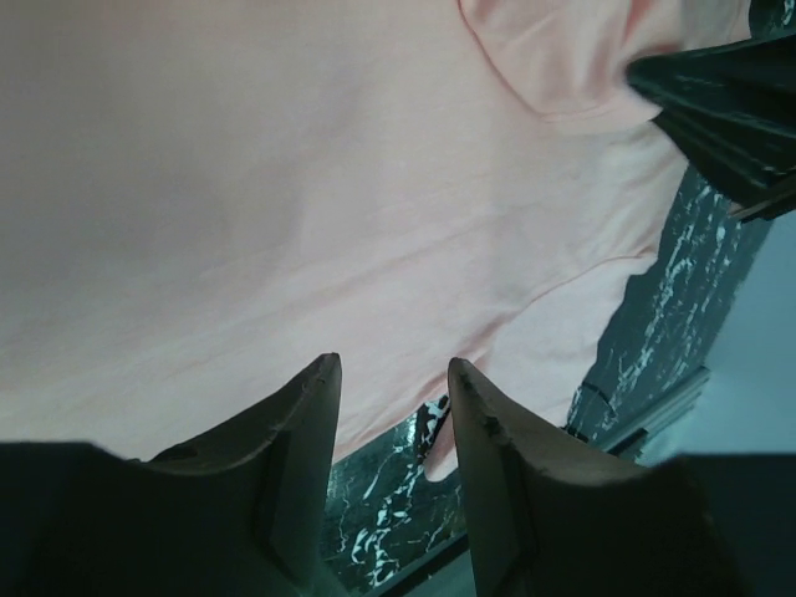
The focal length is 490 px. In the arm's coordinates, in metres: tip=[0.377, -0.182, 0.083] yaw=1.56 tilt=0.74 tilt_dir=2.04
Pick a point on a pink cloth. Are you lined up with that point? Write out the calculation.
Pink cloth: at (250, 189)
Going straight down, the gripper lands at: (288, 281)
Gap right in the image ~ -0.010 m
Gap up in the image ~ 0.040 m
Image right, in the arm's axes = (cos(yaw), sin(yaw)) = (cos(1.56), sin(1.56)) = (0.011, 1.000)
Image up, in the arm's axes = (-sin(yaw), cos(yaw)) = (-1.000, 0.011)
Move = gap right * image right + gap up * image up = -0.010 * (0.011, 1.000) + 0.040 * (-1.000, 0.011) = (-0.040, -0.010) m
Target = tip + move = (0.377, -0.182) + (-0.040, -0.010) = (0.337, -0.192) m
Distance to move = sqrt((-0.040)**2 + (-0.010)**2) = 0.041 m
Lined up (within 0.02 m)? 0.041 >= 0.02, so no
